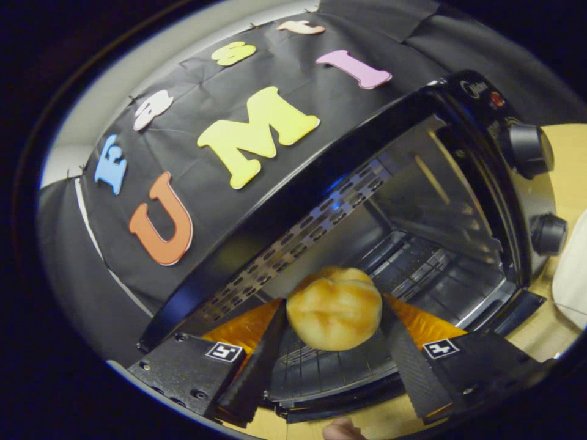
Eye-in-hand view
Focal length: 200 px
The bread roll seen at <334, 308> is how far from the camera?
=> It's roughly 4.4 inches from the lens.
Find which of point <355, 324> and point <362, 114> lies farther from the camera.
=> I'd go with point <362, 114>.
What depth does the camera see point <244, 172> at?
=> 22.0 inches.
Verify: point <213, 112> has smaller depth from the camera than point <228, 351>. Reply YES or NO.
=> NO
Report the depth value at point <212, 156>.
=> Its depth is about 22.5 inches.
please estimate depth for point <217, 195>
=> Looks like 22.5 inches.
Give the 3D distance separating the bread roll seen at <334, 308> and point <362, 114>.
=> The distance is about 23.7 inches.
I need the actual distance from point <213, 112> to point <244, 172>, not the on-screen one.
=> My estimate is 12.4 inches.
